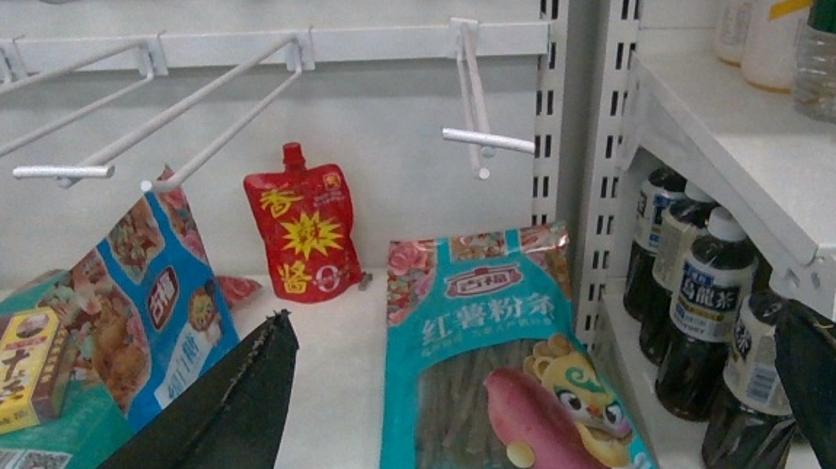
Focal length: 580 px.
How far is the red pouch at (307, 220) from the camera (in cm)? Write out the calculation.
Actual size ≈ 9.4 cm
Edges: (260, 234), (351, 209)
Size in pixels = sqrt((351 - 260)^2 + (234 - 209)^2) = 94 px
Distance = focal length * actual size / size in pixels = 580 * 9.4 / 94 = 58.0 cm
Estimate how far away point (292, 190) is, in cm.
56.6
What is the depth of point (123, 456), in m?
0.068
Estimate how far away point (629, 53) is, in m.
0.578
